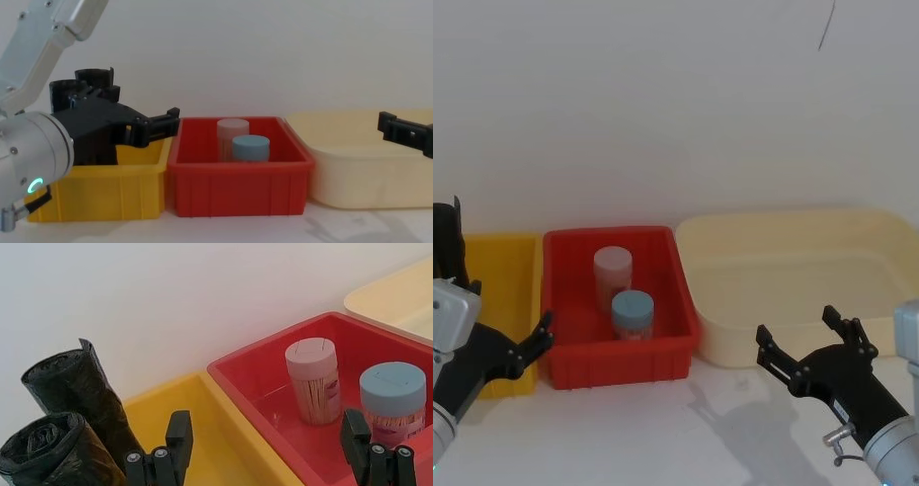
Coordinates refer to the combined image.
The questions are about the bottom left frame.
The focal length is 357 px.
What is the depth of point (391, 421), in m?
0.274
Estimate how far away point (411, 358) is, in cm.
34.2
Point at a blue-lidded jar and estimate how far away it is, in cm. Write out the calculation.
Location: (392, 401)
Opposite edges: (362, 404), (425, 404)
Span in pixels = 425 - 362 = 63 px
True span ≈ 4.7 cm
Distance = focal length · true span / span in pixels = 357 · 4.7 / 63 = 26.6 cm
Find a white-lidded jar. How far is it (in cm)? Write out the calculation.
Location: (314, 380)
Opposite edges: (307, 338), (321, 424)
Span in pixels = √((321 - 307)² + (424 - 338)²) = 87 px
True span ≈ 9.1 cm
Distance = focal length · true span / span in pixels = 357 · 9.1 / 87 = 37.3 cm
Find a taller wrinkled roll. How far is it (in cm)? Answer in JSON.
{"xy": [80, 396], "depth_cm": 24.6}
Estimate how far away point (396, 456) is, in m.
0.147
